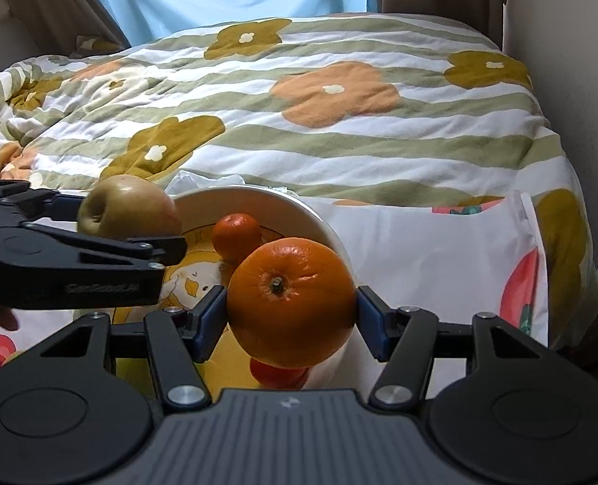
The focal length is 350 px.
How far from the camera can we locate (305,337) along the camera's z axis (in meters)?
0.12

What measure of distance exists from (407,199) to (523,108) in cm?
34.7

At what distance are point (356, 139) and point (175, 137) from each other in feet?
1.29

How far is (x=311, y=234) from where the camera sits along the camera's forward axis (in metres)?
0.25

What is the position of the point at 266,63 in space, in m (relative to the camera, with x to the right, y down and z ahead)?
(-0.088, -0.489, 0.875)

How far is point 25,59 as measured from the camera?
3.508 feet

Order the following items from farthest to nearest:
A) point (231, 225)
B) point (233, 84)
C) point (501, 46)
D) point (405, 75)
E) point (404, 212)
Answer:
point (501, 46), point (233, 84), point (405, 75), point (404, 212), point (231, 225)

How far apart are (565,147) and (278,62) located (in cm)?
83.4

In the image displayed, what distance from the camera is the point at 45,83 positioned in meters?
1.04

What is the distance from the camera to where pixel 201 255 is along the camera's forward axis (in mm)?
279

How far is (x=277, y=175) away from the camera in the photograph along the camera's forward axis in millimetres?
604

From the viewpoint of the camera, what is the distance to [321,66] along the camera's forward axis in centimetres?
81.3

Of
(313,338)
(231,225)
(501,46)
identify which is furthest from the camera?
(501,46)

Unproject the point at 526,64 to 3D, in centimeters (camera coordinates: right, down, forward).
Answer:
(75.9, -56.4, 87.1)

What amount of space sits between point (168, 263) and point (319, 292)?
0.348 feet

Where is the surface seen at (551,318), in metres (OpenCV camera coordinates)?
(0.363, 0.119, 0.406)

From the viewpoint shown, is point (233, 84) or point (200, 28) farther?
point (200, 28)

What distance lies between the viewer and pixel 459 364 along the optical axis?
0.18 m

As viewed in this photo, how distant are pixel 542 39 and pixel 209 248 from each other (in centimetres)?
108.7

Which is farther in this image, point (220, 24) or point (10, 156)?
point (220, 24)

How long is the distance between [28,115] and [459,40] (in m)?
1.45

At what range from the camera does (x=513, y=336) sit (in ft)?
0.26
